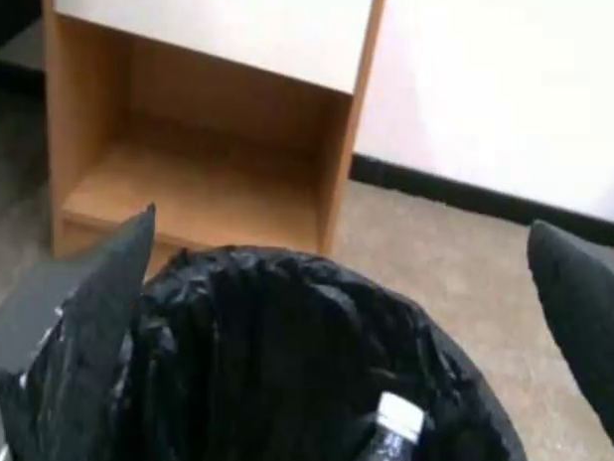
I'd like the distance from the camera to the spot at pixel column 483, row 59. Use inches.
~38.8 in
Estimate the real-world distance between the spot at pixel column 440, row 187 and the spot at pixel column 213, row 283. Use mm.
~844 mm
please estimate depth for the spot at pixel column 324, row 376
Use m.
~0.372 m
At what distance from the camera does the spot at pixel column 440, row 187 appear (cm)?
~108.7 cm
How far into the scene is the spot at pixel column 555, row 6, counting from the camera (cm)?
~94.5 cm
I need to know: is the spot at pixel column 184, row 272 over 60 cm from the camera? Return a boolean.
false
